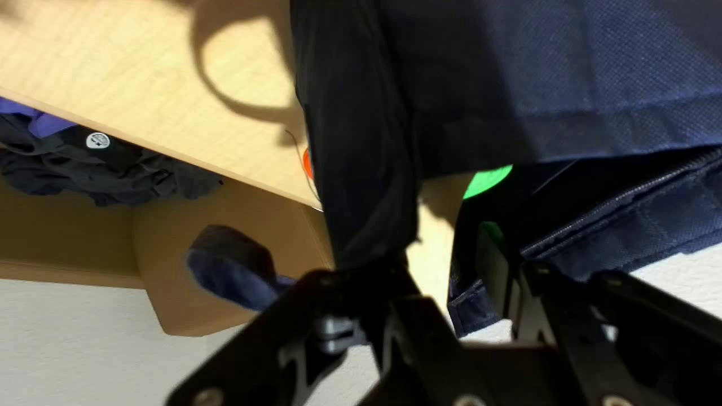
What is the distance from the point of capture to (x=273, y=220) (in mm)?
890

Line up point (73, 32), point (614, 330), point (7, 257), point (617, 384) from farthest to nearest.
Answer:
point (7, 257) → point (73, 32) → point (614, 330) → point (617, 384)

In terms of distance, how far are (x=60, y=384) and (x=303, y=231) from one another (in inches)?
28.24

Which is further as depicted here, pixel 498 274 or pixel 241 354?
pixel 498 274

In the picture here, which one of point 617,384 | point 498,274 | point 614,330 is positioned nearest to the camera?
point 617,384

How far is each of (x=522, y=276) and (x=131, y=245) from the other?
1.209 m

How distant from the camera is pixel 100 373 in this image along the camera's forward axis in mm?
1059

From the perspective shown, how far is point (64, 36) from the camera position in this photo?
1.032 ft

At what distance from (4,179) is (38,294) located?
286 millimetres

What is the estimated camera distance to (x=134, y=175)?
2.735ft

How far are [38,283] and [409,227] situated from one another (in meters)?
1.202

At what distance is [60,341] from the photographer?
3.322 feet

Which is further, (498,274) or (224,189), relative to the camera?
(224,189)

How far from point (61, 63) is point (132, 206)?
34.62 inches

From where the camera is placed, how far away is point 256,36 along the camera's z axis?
345mm

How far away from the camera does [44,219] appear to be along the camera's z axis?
965 mm

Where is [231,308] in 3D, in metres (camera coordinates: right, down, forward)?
(-0.323, 0.252, 1.008)

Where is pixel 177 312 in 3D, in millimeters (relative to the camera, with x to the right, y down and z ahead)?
(-485, 282, 1079)

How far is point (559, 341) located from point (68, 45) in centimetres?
39.0

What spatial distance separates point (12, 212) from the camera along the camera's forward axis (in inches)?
36.05

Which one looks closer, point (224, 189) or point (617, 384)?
point (617, 384)

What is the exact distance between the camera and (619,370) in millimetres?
77

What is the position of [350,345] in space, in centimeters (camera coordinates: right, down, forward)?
(-0.4, 4.2, 12.2)
